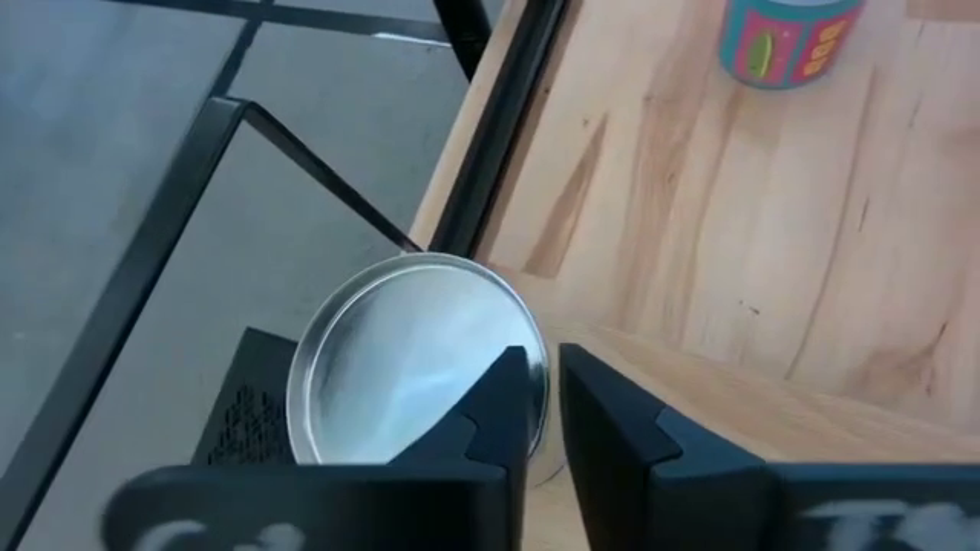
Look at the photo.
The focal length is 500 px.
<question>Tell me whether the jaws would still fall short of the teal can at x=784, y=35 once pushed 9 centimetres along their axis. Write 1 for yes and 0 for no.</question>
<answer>1</answer>
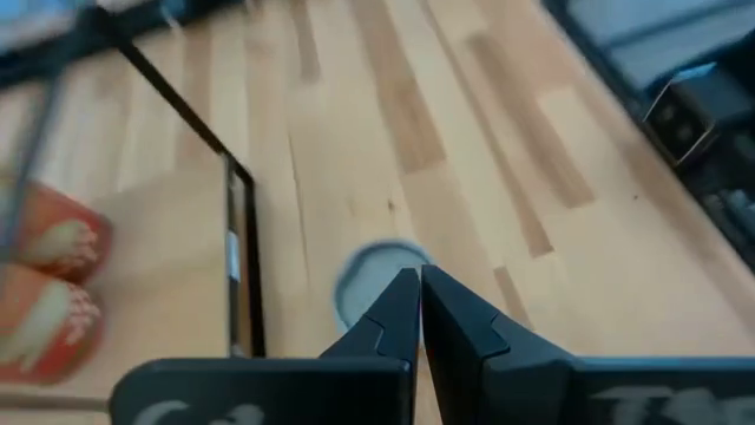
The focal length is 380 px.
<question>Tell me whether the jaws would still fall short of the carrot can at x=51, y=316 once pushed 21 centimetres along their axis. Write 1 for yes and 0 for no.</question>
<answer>0</answer>
